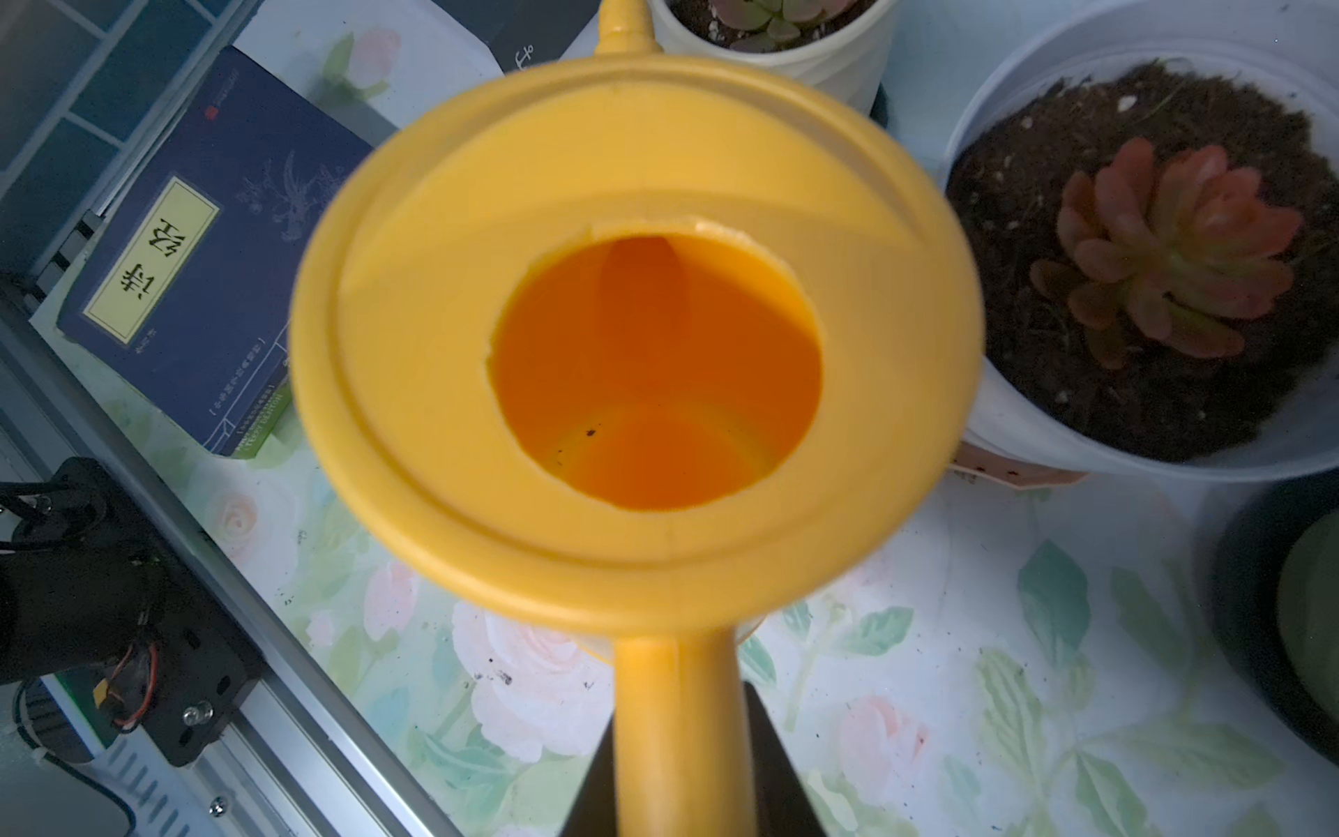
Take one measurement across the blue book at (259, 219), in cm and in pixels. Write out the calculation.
True span ≈ 18.2 cm
Edge pixels: (143, 392), (329, 118)
Apparent span = sqrt((329 - 143)^2 + (392 - 118)^2) = 331 px
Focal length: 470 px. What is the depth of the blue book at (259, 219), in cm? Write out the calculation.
Distance from the camera = focal length * true span / apparent span = 470 * 18.2 / 331 = 25.8 cm
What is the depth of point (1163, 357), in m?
0.143
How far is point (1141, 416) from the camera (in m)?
0.144
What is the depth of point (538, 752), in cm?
25.0
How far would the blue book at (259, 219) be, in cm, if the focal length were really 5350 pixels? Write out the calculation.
Distance from the camera = focal length * true span / apparent span = 5350 * 18.2 / 331 = 294.2 cm
